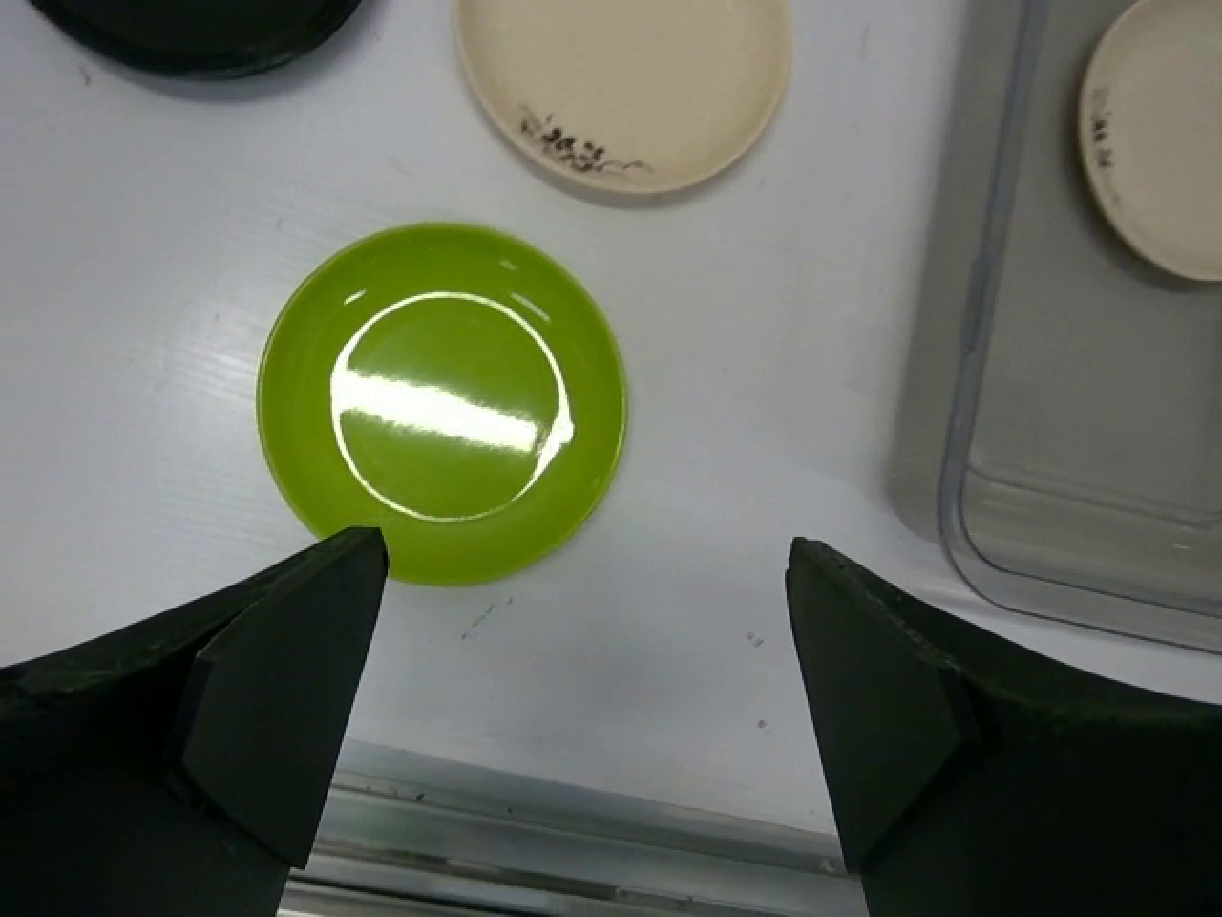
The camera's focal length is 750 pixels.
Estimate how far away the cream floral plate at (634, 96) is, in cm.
34.2
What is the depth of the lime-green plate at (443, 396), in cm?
30.9
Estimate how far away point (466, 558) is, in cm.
32.0
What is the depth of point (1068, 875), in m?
0.06
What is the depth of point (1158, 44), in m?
0.40
